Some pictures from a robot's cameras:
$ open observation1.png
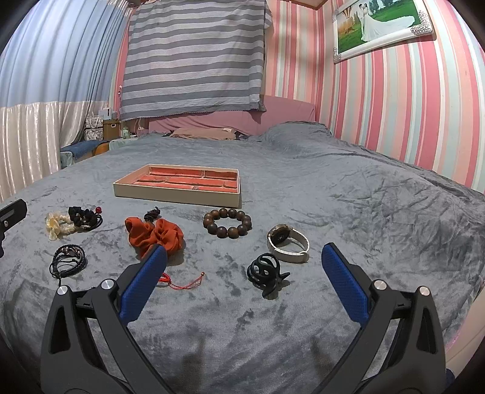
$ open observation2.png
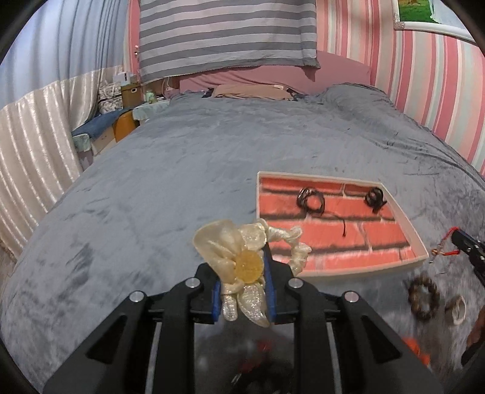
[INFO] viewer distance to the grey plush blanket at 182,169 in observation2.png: 0.462 m.
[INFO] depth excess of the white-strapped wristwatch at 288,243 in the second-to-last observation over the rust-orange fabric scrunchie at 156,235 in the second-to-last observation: 0.078 m.
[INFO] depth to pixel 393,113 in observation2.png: 0.967 m.
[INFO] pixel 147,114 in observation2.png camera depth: 1.482 m.
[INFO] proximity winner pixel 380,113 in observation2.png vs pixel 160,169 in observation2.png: Pixel 160,169 in observation2.png.
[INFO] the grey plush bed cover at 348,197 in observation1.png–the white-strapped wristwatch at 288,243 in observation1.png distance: 0.267 m.
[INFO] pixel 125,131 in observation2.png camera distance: 1.462 m.
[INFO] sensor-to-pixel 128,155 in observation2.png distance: 0.540 m.
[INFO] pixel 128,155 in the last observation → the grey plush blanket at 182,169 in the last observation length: 0.259 m.
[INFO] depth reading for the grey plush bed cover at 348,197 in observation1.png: 0.468 m.
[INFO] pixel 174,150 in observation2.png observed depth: 0.553 m.
